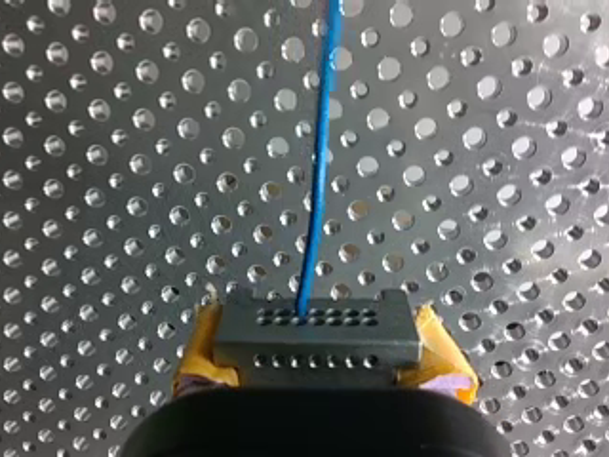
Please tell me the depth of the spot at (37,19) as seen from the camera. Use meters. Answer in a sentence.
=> The camera is separated from the spot at (37,19) by 0.246 meters.
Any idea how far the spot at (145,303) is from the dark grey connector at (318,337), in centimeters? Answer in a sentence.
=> As the crow flies, the spot at (145,303) to the dark grey connector at (318,337) is 18.4 centimeters.
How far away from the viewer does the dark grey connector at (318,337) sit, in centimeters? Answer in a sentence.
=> The dark grey connector at (318,337) sits 11.6 centimeters from the camera.
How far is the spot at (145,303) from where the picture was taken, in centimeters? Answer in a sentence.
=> Along the camera's viewing axis, the spot at (145,303) is 28.1 centimeters out.
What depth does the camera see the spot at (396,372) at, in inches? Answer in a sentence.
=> The distance from the camera to the spot at (396,372) is 4.6 inches.
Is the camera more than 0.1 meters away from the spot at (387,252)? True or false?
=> True
